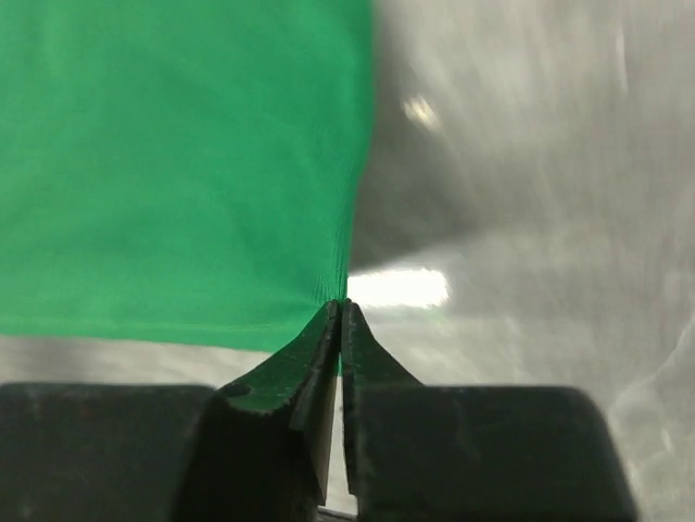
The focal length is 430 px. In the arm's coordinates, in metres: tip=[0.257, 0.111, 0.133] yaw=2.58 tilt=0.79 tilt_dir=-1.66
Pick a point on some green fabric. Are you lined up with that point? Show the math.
Green fabric: pixel (185, 138)
Where the gripper would land if lowered vertically: (432, 255)
Gap right in the picture ≈ -0.163 m
Gap up in the picture ≈ 0.072 m
Picture right, in the arm's axes = (cos(yaw), sin(yaw)) = (cos(2.58), sin(2.58)) = (-0.846, 0.533)
Picture up, in the arm's axes = (-sin(yaw), cos(yaw)) = (-0.533, -0.846)
Move = gap right · picture right + gap up · picture up = -0.163 · (-0.846, 0.533) + 0.072 · (-0.533, -0.846) = (0.100, -0.148) m
New position = tip + move = (0.257, 0.111) + (0.100, -0.148) = (0.357, -0.037) m
Length of the move = √(0.100² + (-0.148)²) = 0.179 m
Lined up (within 0.02 m)? 0.179 ≥ 0.02, so no
